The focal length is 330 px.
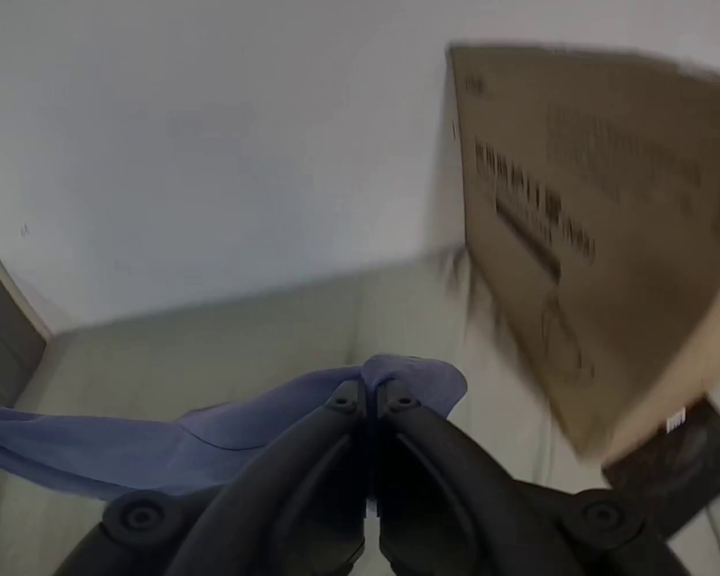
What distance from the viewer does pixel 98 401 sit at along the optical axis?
0.614 m

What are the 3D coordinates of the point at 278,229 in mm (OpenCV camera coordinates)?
(-195, -136, 753)

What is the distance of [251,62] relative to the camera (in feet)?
1.675

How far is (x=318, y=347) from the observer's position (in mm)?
639

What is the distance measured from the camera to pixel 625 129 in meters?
0.196

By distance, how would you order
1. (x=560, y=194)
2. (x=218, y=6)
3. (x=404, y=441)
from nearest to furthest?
1. (x=404, y=441)
2. (x=560, y=194)
3. (x=218, y=6)

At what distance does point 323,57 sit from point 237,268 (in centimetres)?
54.5

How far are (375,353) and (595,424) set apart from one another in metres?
0.389

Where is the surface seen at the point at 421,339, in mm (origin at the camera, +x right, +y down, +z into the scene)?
(114, 97, 604)

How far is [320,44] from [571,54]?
471mm

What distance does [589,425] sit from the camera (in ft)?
1.171

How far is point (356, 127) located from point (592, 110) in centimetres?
48.8

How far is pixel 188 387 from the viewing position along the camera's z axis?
61.5 centimetres

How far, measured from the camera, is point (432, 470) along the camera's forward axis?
0.228 ft

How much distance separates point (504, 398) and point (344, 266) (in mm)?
500

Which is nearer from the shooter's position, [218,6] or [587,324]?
[587,324]

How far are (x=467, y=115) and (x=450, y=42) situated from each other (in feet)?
0.549

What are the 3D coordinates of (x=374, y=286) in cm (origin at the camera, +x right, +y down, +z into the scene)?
(3.3, -0.2, 74.3)

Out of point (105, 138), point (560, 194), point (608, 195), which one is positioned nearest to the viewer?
point (608, 195)

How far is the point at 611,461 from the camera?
13.30 inches

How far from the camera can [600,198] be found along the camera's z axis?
0.862 ft

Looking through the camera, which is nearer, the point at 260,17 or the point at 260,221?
the point at 260,17
